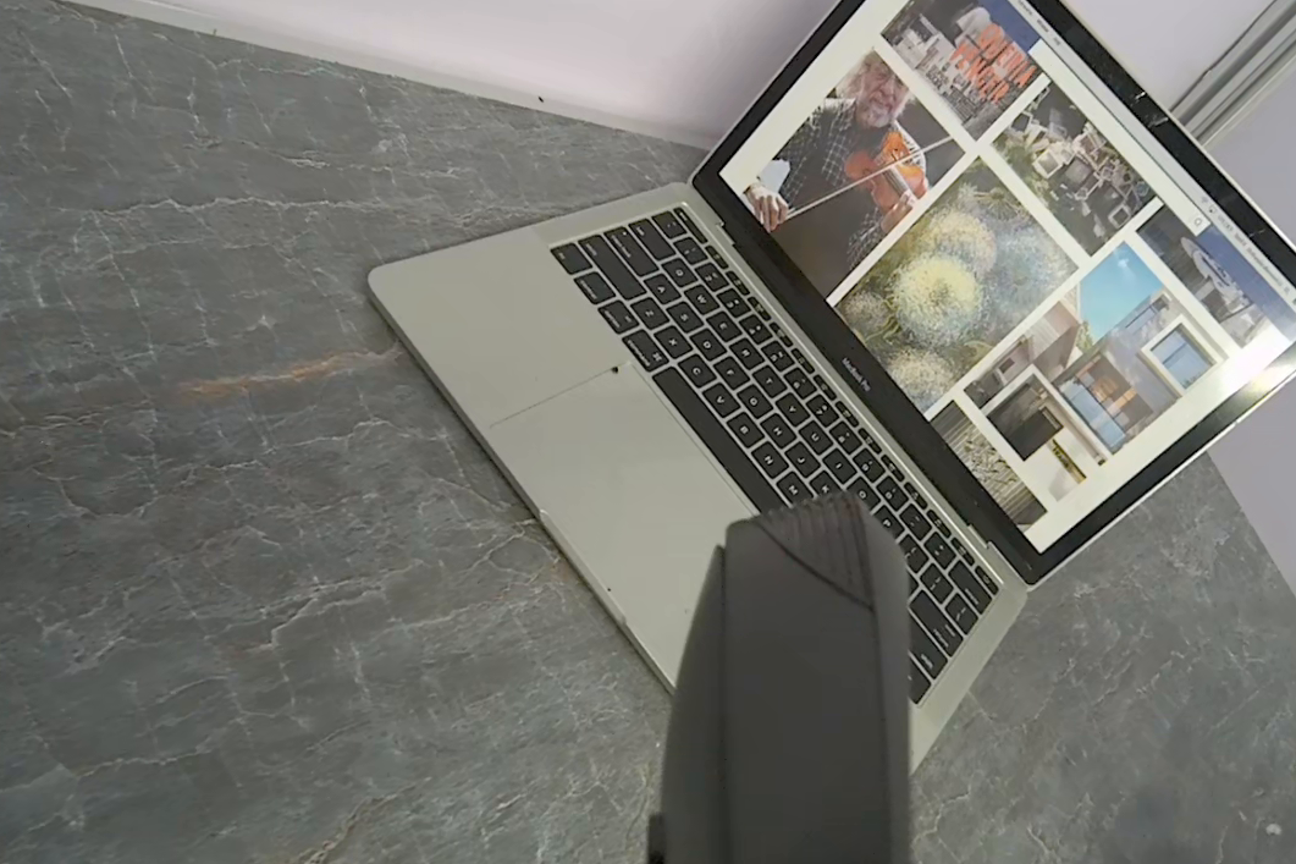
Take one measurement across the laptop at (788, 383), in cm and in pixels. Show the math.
Real size ≈ 36.1 cm
Opposite edges: (583, 575), (1124, 70)
Size in pixels = sqrt((1124 - 583)^2 + (575 - 70)^2) = 740 px
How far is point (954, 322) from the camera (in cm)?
46.4
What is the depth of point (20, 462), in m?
0.263
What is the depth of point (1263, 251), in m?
0.414
